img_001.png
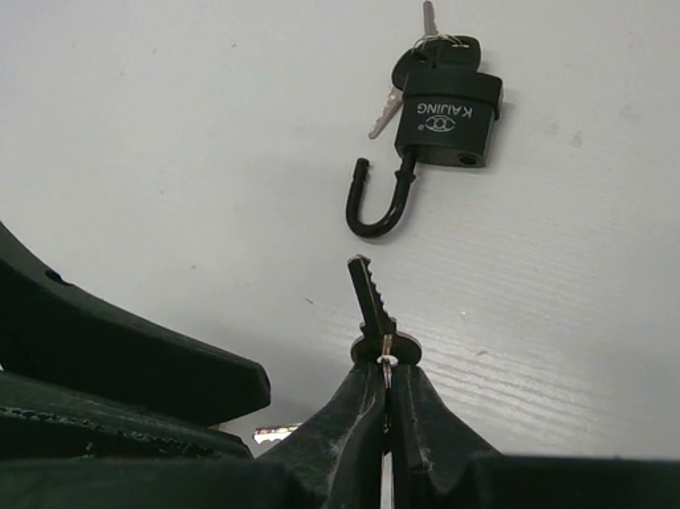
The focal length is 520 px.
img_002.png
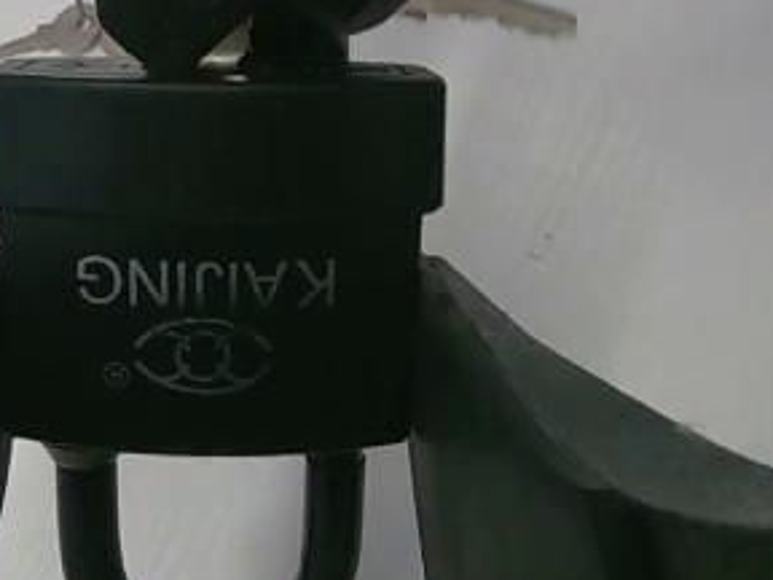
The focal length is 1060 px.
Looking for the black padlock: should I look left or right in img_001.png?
right

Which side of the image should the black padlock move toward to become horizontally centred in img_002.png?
right

